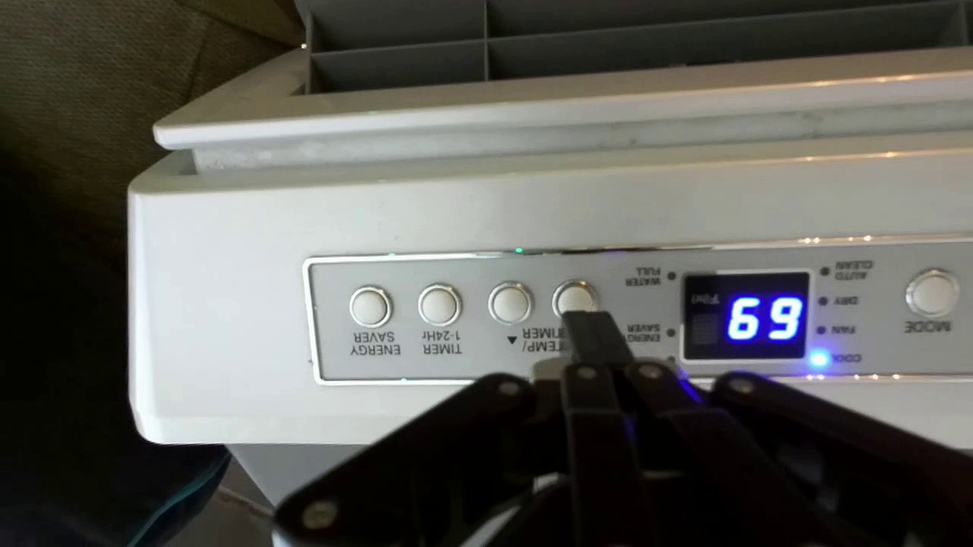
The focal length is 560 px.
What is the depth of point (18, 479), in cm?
26.9
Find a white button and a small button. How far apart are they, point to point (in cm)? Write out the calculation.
White button: pixel (369, 306), depth ≈ 20.4 cm
Small button: pixel (511, 305), depth ≈ 19.8 cm
Gap in the image plane ≈ 5.2 cm
Depth gap = 20.4 - 19.8 = 0.6 cm
Straight-line distance = sqrt(gap in the image plane^2 + depth gap^2) = sqrt(5.2^2 + 0.6^2) = 5.2 cm
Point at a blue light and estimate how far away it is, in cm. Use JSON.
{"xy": [819, 358], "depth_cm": 19.0}
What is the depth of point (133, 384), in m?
0.226
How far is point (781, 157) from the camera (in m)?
0.181
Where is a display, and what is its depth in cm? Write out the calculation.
Pixel: (745, 308)
Edges: (683, 317), (806, 314)
Span in the image = sqrt((806 - 683)^2 + (317 - 314)^2) = 123 px
Actual span ≈ 4.0 cm
Distance = focal length * actual span / span in the image = 560 * 4.0 / 123 = 18.2 cm
